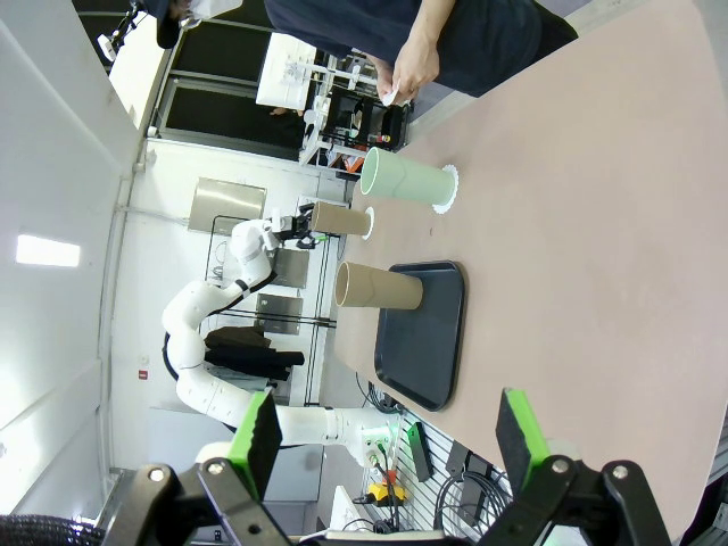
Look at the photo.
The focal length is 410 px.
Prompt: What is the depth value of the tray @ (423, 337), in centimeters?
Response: 77.2 centimeters.

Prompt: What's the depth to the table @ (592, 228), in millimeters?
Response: 420 millimeters.

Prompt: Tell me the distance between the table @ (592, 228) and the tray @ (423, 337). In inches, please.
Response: 16.4 inches.

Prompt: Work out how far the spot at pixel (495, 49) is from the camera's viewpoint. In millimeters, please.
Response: 724 millimeters.

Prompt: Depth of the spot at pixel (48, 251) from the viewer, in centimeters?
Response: 243.3 centimeters.

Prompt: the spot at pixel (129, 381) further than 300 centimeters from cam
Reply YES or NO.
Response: YES.

